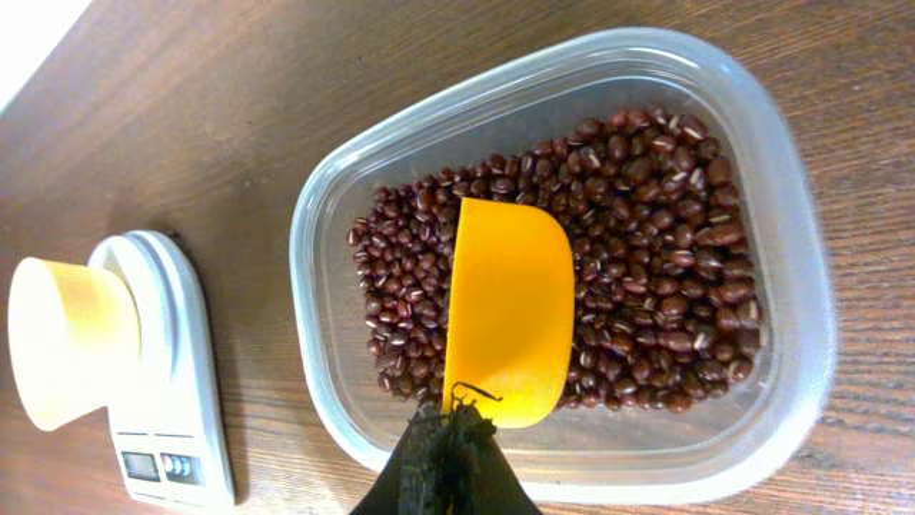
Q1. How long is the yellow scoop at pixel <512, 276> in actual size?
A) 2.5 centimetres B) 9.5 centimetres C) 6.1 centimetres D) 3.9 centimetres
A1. C

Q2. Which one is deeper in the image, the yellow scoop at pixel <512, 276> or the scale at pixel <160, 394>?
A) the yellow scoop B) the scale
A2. B

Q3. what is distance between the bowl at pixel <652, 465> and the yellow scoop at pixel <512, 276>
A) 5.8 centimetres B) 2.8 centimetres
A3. A

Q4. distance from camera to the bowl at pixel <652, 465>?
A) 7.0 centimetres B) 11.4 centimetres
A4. B

